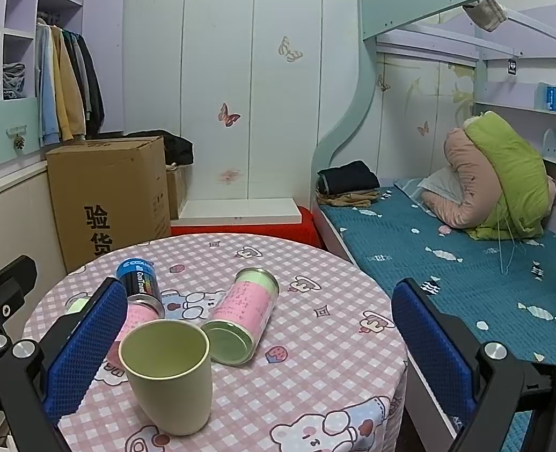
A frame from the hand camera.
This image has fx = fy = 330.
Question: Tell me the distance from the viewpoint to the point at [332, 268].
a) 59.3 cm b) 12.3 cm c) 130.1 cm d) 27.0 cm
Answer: a

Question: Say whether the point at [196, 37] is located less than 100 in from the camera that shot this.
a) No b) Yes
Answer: b

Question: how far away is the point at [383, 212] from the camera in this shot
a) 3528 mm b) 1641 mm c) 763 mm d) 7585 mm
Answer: b

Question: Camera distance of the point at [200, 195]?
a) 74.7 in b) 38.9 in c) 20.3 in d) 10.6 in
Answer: a

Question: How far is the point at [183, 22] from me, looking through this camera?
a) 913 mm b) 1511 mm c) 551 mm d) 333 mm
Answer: b

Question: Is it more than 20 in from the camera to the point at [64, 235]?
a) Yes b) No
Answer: a

